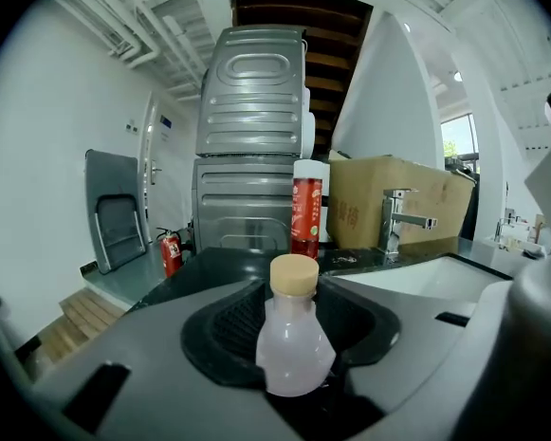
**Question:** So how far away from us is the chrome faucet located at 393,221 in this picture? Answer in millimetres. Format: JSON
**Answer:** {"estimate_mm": 297}

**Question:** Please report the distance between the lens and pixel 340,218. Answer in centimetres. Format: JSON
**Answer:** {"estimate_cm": 64.7}

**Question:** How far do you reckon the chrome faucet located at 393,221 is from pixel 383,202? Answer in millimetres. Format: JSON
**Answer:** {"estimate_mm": 60}

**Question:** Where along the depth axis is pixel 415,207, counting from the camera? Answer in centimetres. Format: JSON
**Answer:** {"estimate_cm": 33.4}

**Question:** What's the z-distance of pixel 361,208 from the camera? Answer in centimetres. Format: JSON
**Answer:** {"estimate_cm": 47.9}

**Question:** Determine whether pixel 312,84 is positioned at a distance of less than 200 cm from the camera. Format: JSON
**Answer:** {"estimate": true}

